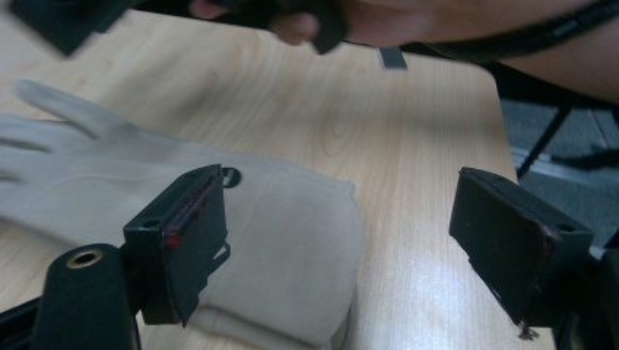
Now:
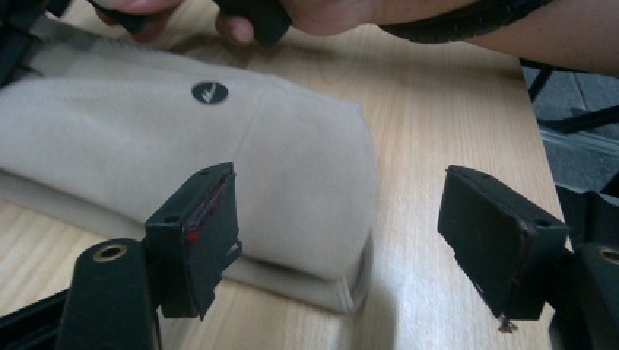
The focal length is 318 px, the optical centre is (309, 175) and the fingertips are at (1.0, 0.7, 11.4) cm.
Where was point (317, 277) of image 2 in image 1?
[303, 342]
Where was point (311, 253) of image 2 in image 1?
[297, 320]
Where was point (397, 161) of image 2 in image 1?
[387, 229]
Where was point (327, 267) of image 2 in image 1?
[312, 334]
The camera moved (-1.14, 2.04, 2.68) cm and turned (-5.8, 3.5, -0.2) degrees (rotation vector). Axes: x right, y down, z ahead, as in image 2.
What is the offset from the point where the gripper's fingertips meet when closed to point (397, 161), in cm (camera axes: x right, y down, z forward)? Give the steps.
Match in image 1: (387, 229)
Lens distortion: small
Without the rotation = (387, 229) rotated by (5.8, -3.5, 0.2) degrees = (366, 196)
Disparity in y = 196 - 161 = 35 px
Pixels from centre = 196 - 175 = 21 px
Depth = (focal length * move down - pixels from centre * move ahead) / disparity = (318 * 2.04 - 21 * 2.68) / 35 = (648.72 - 56.28) / 35 = 592.44 / 35 = 16.9 cm
Right of the camera = (x - centre x) * depth / focal length = (397 - 309) * 16.9 / 318 = 4.7 cm
Down from the camera = (y - centre y) * depth / focal length = (161 - 175) * 16.9 / 318 = -0.7 cm
From the fingertips = (right, down, depth) - fingertips = (4.7, -0.7, 16.9) - (1.0, 0.7, 11.4) = (3.7, -1.4, 5.5) cm
Would closing now pinch that exact spot? no
